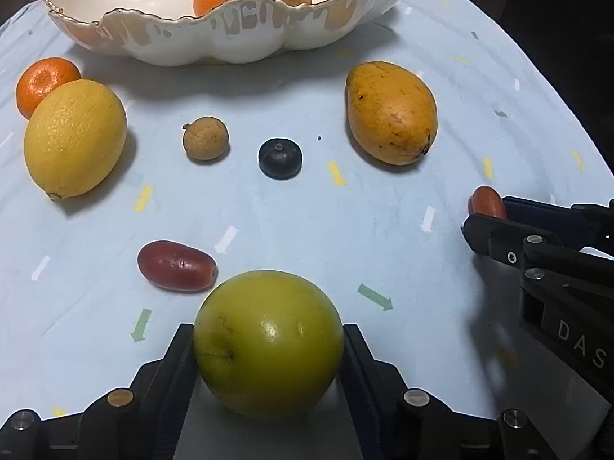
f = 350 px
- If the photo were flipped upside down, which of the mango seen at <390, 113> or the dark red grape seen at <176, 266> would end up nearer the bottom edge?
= the mango
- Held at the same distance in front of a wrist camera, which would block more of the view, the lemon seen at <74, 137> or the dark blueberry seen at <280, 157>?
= the lemon
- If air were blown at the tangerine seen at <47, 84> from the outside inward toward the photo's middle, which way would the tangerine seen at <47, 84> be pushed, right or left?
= right
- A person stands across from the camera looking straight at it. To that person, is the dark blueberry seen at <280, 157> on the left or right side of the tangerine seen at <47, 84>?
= left
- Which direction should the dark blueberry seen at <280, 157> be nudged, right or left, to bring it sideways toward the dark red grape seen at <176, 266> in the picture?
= left
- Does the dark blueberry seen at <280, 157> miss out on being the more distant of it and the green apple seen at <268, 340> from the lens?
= no
